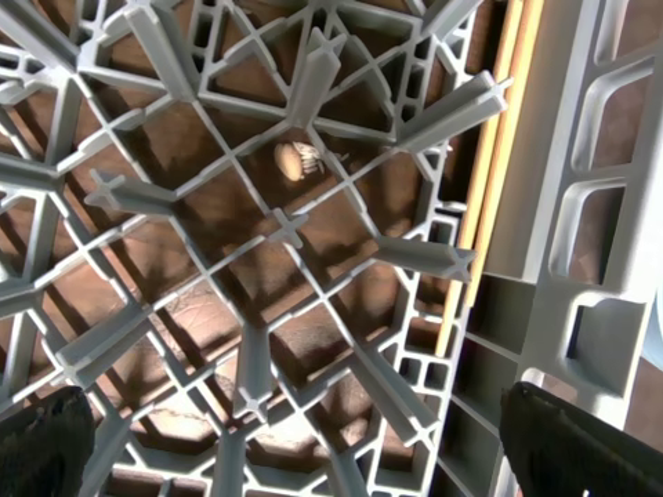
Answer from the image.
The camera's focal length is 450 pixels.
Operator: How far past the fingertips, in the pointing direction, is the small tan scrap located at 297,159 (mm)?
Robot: 145
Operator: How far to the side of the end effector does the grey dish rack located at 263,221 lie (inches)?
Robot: left: 0.6
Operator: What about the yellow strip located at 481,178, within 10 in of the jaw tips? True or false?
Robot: true
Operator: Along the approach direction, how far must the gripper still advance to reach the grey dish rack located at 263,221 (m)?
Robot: 0.135
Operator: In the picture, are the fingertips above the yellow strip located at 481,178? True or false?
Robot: false
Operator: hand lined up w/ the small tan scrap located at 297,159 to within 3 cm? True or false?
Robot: true
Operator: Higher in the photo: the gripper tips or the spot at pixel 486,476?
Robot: the gripper tips
